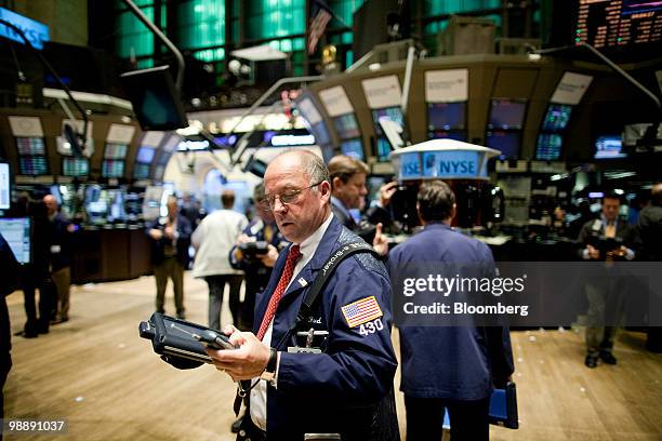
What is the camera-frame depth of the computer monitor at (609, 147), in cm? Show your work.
Opposite edges: (593, 155), (626, 155)
Actual size across the line of sight ~ 39.9 cm
Size in pixels = 626 - 593 = 33 px
Focal length ~ 460 px
Distance = focal length * actual size / size in pixels = 460 * 39.9 / 33 = 556.2 cm
